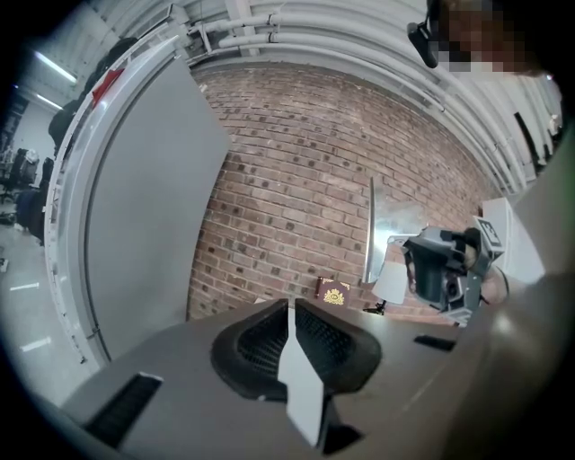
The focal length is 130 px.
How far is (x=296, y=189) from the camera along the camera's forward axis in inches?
26.07

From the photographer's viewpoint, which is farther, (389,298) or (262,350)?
(389,298)

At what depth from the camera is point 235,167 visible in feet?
2.220

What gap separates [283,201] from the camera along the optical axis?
2.173 ft

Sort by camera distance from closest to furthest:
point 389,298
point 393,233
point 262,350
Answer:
point 262,350 → point 393,233 → point 389,298

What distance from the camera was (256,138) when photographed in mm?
678

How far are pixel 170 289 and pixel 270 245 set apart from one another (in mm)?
516

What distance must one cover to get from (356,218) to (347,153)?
1.216 ft

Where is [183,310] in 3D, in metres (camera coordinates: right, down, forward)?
(-0.573, 0.443, 0.568)

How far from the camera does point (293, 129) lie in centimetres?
67.3

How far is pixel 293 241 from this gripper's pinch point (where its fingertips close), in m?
0.546

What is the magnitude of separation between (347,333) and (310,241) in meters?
0.605

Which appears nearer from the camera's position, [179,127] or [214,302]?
[179,127]

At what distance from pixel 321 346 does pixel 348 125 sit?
38.93 inches

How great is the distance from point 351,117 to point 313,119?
0.258 m

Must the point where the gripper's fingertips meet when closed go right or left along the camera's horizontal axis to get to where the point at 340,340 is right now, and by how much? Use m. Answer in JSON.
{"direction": "right", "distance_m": 0.019}

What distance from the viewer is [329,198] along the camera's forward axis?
25.80 inches

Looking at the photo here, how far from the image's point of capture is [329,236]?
65.0 cm

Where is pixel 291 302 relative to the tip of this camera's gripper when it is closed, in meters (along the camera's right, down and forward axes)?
(0.009, 0.318, 0.534)

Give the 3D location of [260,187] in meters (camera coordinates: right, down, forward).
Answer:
(-0.139, -0.218, 0.668)

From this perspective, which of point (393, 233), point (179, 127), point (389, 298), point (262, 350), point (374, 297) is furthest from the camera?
point (374, 297)

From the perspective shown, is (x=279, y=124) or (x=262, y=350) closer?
(x=262, y=350)

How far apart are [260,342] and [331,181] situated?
0.712 metres

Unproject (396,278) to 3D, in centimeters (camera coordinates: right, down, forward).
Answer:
(48.5, 22.1, 49.2)

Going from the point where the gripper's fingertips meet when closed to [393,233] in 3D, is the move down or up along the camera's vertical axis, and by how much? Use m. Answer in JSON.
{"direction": "up", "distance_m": 0.049}

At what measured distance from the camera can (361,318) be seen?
0.212 ft

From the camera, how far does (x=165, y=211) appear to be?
373mm
